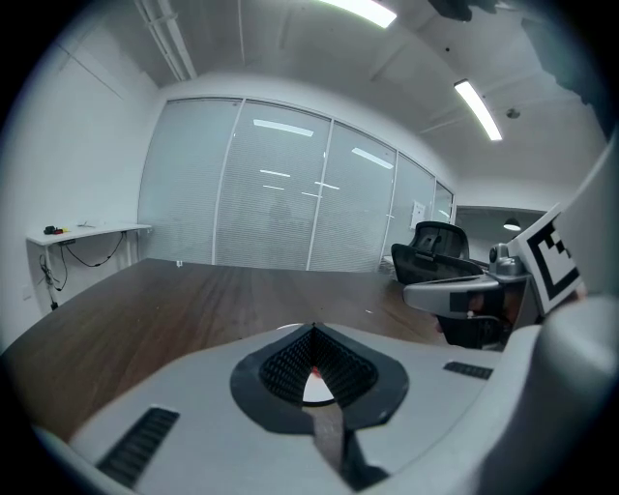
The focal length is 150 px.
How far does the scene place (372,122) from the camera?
1.617 m

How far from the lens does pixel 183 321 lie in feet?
0.690

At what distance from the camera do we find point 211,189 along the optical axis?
1.301 metres

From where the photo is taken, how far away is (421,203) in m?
2.064

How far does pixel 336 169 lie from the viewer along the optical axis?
1.600 meters

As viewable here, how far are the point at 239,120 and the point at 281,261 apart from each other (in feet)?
5.591

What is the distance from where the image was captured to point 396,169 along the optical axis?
1.805 metres

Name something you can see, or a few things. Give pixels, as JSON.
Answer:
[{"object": "glass wall", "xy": [289, 194]}, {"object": "plate", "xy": [316, 390]}]

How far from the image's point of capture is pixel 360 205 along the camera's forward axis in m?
1.766

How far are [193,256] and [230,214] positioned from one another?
2.137 feet

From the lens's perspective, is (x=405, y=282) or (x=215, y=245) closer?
(x=405, y=282)

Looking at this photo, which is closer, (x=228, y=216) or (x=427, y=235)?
(x=427, y=235)

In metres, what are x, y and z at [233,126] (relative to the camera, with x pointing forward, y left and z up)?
(1.207, 0.861, 1.355)

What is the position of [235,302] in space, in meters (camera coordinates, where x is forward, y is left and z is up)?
(0.325, 0.189, -0.131)

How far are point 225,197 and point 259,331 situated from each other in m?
1.542

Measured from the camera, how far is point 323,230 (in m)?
1.707

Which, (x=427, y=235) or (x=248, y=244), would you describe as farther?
(x=248, y=244)
